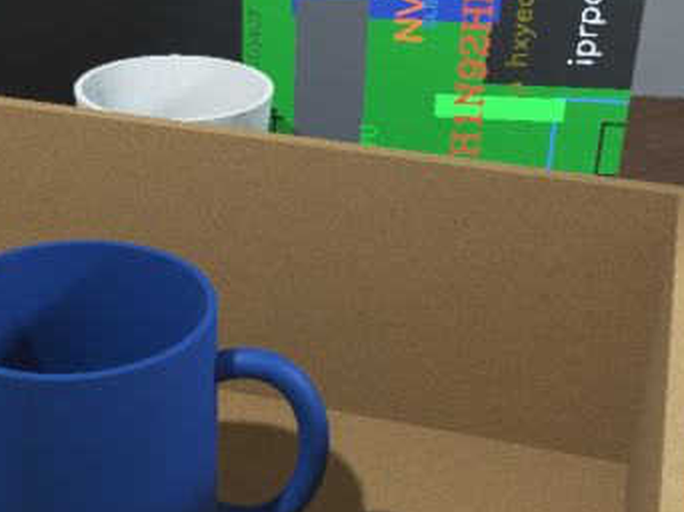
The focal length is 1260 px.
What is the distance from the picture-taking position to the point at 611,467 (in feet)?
1.637

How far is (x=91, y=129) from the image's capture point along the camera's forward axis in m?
0.497

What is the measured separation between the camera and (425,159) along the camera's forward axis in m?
0.469

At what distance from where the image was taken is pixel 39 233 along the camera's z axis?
0.525 meters

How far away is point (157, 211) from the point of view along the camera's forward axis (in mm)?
506

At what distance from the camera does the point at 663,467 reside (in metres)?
0.301

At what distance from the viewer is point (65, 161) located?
507mm

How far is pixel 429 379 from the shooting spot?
50.7 cm
